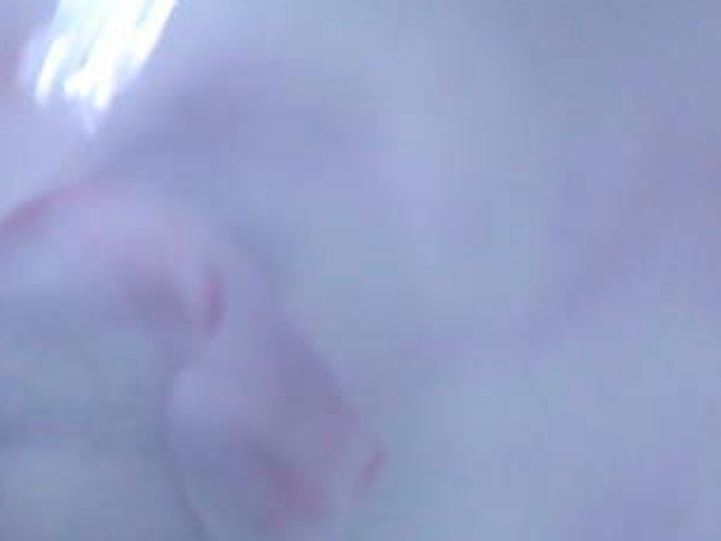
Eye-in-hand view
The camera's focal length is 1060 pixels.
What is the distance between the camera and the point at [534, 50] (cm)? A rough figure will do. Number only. 11
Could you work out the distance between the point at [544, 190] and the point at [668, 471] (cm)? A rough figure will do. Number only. 3
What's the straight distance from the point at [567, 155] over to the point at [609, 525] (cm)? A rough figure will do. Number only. 4
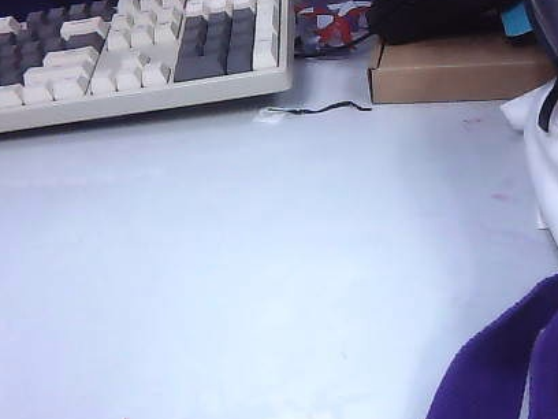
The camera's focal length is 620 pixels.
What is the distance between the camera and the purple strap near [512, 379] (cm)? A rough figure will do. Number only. 24
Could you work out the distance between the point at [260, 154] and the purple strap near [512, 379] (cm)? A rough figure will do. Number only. 24
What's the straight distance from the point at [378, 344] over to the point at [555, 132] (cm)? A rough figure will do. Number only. 14
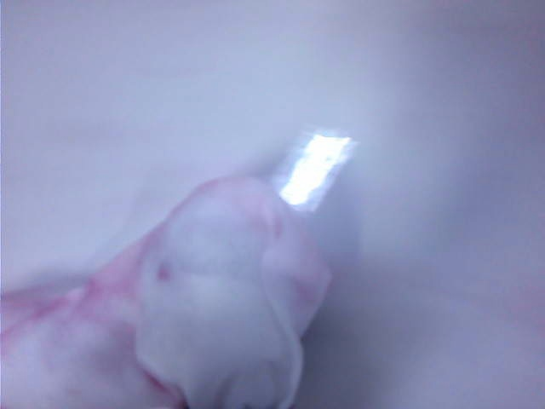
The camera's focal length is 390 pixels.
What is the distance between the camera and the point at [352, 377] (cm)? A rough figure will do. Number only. 11
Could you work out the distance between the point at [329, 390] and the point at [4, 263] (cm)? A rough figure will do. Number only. 11
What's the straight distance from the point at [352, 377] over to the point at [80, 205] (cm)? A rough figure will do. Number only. 9
